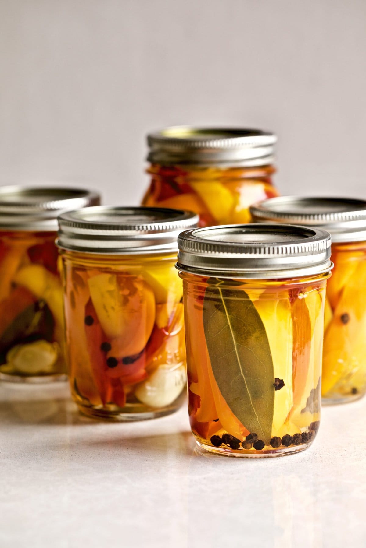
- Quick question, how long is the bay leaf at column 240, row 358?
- 7.9 cm.
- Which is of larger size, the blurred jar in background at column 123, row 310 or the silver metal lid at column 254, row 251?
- The blurred jar in background.
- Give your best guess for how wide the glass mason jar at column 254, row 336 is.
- 6.4 cm.
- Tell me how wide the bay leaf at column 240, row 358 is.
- 2.9 cm.
